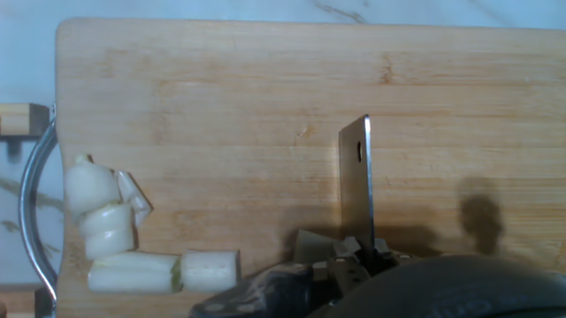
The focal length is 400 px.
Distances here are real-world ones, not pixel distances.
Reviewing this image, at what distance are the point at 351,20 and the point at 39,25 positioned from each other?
206mm

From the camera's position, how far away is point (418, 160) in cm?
25.7

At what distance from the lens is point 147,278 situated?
23.0 cm

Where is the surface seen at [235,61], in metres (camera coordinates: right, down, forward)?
(-0.033, -0.063, 0.249)

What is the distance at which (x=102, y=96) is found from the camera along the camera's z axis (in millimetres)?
245

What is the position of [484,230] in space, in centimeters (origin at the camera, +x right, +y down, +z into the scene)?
(12.6, 4.4, 26.0)

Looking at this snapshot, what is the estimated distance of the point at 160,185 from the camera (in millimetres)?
248

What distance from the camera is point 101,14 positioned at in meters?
0.264

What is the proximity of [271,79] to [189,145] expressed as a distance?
6.5cm

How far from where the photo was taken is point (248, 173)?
251 millimetres

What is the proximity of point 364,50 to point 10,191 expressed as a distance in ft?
0.804

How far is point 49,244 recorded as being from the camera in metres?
0.260

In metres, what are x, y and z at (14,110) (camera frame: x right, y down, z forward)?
(-0.164, -0.030, 0.240)

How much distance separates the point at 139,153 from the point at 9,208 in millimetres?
96

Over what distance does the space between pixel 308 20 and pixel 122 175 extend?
0.156m

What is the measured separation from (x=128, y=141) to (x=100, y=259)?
71mm

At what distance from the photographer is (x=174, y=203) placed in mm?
248

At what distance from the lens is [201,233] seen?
0.818ft
